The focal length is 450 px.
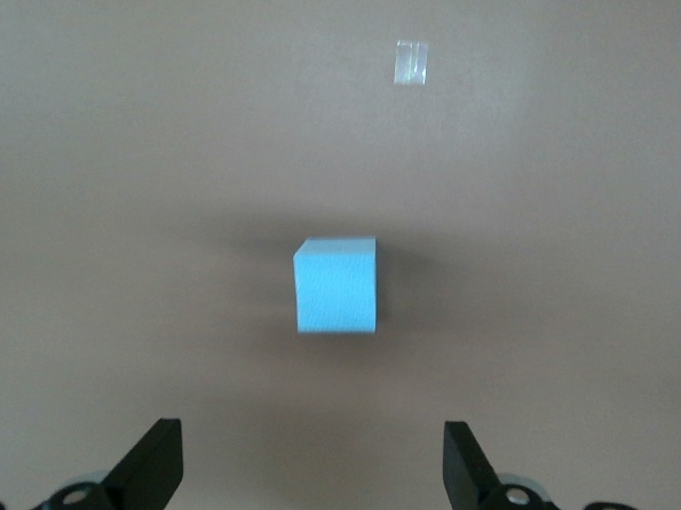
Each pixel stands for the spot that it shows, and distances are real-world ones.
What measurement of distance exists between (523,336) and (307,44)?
11.96 inches

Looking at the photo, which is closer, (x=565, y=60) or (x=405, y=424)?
(x=565, y=60)

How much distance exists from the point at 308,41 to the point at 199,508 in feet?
1.514

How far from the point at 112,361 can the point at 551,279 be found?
41.1 cm

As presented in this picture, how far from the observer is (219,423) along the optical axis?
0.435 metres

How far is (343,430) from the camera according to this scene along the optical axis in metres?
0.427

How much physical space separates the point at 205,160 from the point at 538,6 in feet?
0.918

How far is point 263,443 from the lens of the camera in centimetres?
43.7

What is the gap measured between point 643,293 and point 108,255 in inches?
18.43

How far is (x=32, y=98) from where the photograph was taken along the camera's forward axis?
0.366 metres

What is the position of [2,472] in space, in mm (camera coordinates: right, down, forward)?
(-358, 231, 465)

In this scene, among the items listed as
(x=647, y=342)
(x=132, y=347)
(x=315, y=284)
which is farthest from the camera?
(x=132, y=347)

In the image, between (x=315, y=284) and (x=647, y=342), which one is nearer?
(x=315, y=284)

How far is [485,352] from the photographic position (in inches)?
15.60

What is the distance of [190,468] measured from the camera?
44.8 cm

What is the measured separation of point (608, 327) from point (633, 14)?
24.6cm

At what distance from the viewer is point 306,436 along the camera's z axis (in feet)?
1.417

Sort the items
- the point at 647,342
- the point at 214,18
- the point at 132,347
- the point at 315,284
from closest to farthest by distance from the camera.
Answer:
the point at 315,284 < the point at 214,18 < the point at 647,342 < the point at 132,347

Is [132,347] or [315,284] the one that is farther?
[132,347]

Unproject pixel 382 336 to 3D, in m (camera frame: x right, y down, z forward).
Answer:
(0.038, 0.074, 0.400)

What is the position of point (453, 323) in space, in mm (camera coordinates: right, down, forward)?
(100, 61, 392)

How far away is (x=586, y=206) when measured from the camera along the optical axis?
0.355 m

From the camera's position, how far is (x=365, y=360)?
0.408 meters
